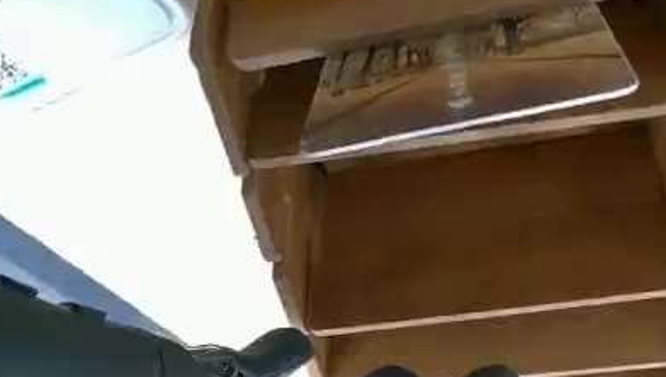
What's the distance to point column 605, row 118 from the camera position? Roughly is fine. Answer in a sentence.
The z-distance from the camera to point column 605, row 118 is 15 cm.
Where along the depth axis is point column 371, row 126, counting from the camera? Roughly is fine. Answer in a sentence.
Measured from the camera, point column 371, row 126 is 12 cm away.
If you stretched a string from point column 371, row 126 straight to point column 315, row 50, how long would it be? Roughly is fine. Answer in a sentence.
The distance separating point column 371, row 126 and point column 315, row 50 is roughly 4 cm.
Checking: how far is point column 386, row 89 from point column 451, row 121? Roughly is fine. Answer in a sentence.
Measured in 3D, the distance from point column 386, row 89 to point column 451, row 121 is 2 cm.
How distant is point column 325, row 371 from point column 269, row 82? Roughly is fine. Answer in a sentence.
The estimated distance from point column 325, row 371 to point column 269, row 82 is 8 cm.
